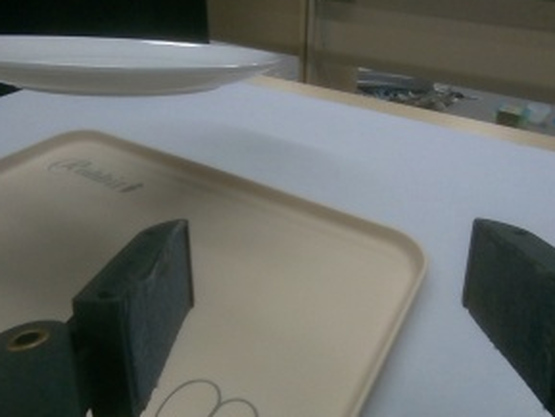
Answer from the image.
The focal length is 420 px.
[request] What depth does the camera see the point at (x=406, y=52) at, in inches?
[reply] around 60.6 inches
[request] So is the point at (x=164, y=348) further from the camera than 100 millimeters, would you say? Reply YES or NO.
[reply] NO
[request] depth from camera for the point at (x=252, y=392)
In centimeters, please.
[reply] around 20.7 centimeters
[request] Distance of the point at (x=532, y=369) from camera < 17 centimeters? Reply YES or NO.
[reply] YES
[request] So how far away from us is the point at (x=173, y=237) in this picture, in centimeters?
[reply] around 8.9 centimeters
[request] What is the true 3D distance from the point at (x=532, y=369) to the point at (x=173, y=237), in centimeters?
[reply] around 7.5 centimeters
